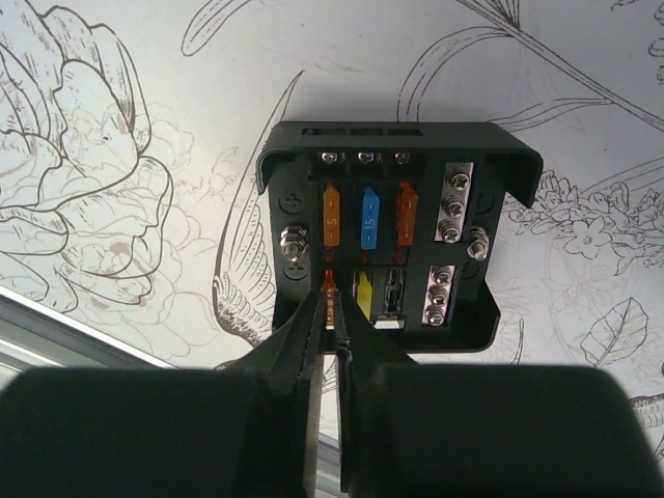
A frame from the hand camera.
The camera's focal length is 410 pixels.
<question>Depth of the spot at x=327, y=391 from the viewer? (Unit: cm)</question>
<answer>Roughly 22.6cm from the viewpoint.</answer>
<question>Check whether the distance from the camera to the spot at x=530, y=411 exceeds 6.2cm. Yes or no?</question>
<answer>no</answer>
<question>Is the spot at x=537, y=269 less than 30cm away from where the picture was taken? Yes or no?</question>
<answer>yes</answer>
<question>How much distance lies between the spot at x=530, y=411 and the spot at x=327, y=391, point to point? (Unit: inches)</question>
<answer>Roughly 8.1in.</answer>
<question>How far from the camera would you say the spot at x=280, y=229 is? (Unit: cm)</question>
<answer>Looks like 14.6cm.</answer>
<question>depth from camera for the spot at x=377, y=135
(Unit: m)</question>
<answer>Roughly 0.131m from the viewpoint.</answer>
